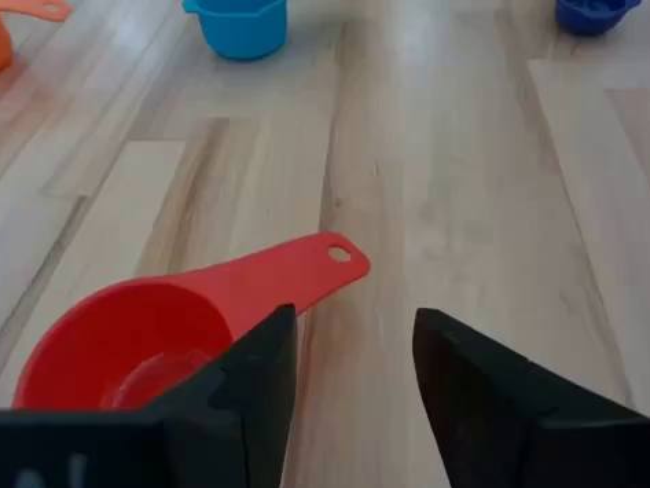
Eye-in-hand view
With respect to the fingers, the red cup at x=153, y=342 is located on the left.
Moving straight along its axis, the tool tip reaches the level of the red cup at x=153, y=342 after 70mm.
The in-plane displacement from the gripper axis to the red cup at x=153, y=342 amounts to 82mm to the left and 47mm down.
